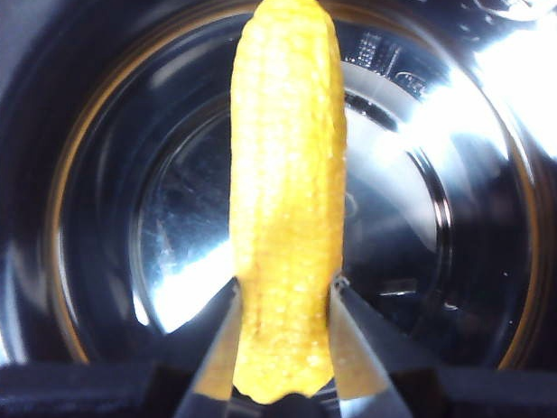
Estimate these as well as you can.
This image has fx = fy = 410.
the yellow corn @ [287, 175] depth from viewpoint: 124 millimeters
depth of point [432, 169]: 177 millimeters
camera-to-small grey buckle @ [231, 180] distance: not in this picture
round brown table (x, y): no round brown table in view
